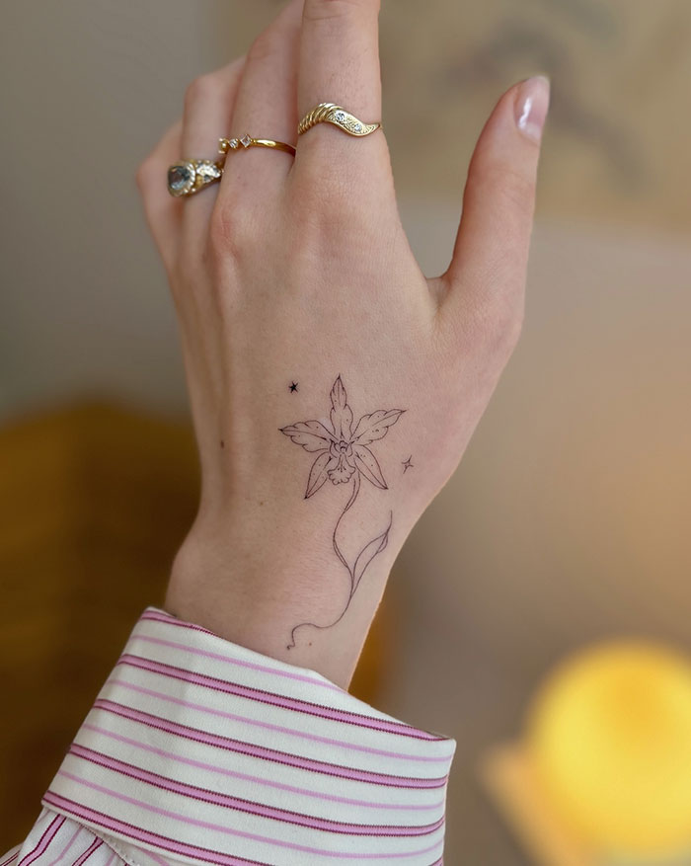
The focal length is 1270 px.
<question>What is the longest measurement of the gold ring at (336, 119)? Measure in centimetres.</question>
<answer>Around 1.8 centimetres.</answer>
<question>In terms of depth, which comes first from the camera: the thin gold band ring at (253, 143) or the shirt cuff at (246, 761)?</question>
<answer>The shirt cuff.</answer>
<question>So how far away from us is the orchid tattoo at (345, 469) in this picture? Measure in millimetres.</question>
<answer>Around 317 millimetres.</answer>
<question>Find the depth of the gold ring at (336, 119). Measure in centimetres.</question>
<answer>Around 30.9 centimetres.</answer>
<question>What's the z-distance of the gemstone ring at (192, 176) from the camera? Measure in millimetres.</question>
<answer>Around 341 millimetres.</answer>
